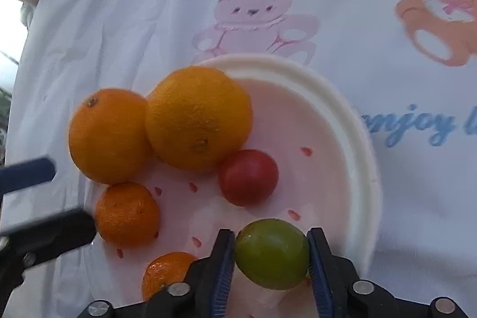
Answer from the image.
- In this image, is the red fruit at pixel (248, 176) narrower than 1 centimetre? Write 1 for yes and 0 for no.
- 0
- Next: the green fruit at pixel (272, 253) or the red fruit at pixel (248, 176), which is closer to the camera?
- The green fruit, by the look of it.
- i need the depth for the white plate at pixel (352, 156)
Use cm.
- Roughly 13 centimetres.
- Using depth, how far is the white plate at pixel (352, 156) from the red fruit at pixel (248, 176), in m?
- It's about 0.05 metres.
